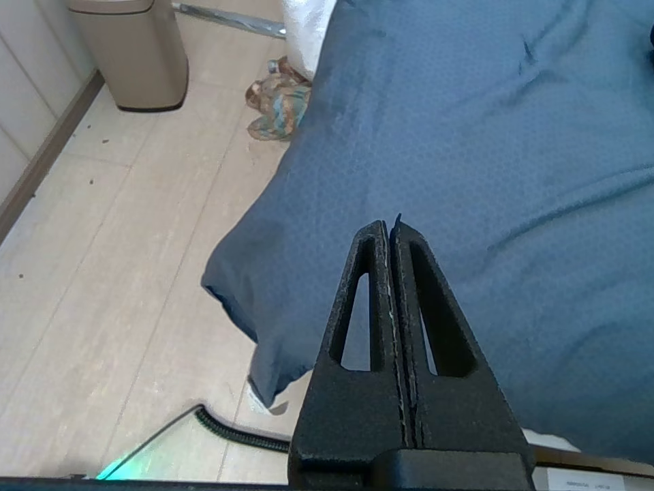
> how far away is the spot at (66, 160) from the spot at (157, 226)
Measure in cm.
I'd say 39.9 centimeters.
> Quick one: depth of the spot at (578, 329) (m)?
Around 0.336 meters.
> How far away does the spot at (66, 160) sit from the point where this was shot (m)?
The spot at (66, 160) sits about 1.393 meters away.
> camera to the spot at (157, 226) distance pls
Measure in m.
1.275 meters, roughly.
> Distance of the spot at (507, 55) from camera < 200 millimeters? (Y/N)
N
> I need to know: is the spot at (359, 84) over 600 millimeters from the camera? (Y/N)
N
